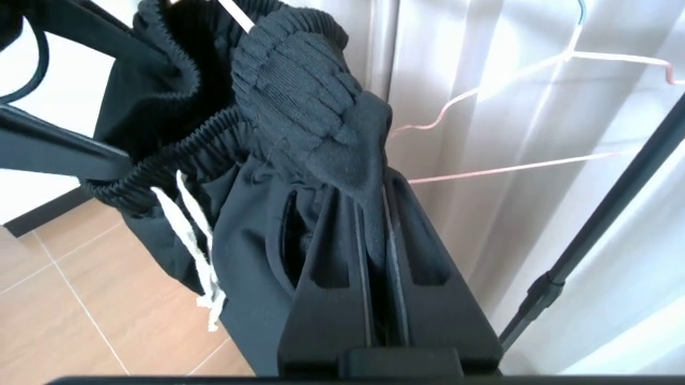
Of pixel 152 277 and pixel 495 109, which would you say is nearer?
pixel 495 109

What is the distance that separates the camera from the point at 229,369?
47.18 inches

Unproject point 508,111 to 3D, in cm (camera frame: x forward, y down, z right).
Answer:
(69.4, -16.7, 34.5)

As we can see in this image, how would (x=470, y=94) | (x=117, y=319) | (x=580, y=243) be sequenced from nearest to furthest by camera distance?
(x=580, y=243) < (x=470, y=94) < (x=117, y=319)

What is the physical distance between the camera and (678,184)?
0.572 meters

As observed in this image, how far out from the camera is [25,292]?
1363 mm

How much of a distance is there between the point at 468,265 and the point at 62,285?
157.9 centimetres

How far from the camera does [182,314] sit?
1.347m

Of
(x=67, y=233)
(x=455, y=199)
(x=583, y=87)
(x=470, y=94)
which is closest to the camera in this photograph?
(x=583, y=87)

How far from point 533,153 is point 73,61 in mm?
1781

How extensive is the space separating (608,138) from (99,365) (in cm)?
158.9

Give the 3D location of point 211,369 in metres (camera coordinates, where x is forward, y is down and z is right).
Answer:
(1.195, 0.613, -0.445)

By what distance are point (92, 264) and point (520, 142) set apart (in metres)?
1.696

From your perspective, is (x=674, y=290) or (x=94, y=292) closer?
(x=674, y=290)

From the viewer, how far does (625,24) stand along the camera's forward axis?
494mm

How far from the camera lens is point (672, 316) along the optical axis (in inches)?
26.93

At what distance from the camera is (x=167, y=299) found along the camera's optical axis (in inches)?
54.70

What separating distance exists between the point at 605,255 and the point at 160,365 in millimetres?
1379

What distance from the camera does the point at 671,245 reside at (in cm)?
61.5

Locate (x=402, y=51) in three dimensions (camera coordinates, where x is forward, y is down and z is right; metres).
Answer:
(0.743, -0.308, 0.139)

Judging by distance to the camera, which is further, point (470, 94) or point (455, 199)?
point (455, 199)

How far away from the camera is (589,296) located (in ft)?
2.691

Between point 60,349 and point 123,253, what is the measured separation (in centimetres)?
43.3
